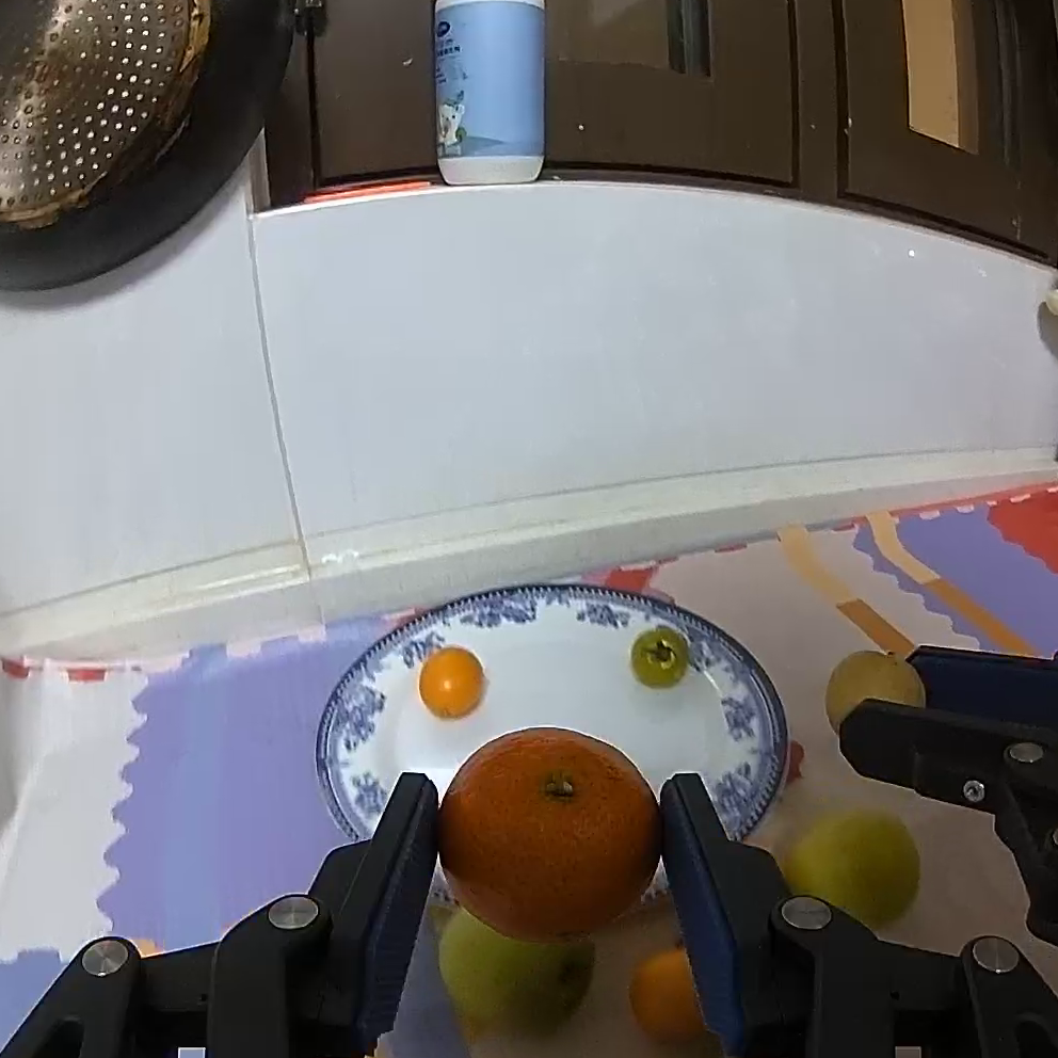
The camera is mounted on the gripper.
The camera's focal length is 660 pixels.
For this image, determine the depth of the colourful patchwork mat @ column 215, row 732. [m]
Roughly 0.31 metres.
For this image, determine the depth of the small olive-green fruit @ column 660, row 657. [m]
Roughly 0.32 metres.
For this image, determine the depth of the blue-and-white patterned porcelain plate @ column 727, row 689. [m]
Roughly 0.32 metres.
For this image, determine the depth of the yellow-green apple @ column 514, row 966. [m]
Roughly 0.17 metres.
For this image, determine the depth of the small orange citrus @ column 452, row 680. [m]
Roughly 0.31 metres.
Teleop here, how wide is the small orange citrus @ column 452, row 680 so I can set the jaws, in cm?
Roughly 3 centimetres.
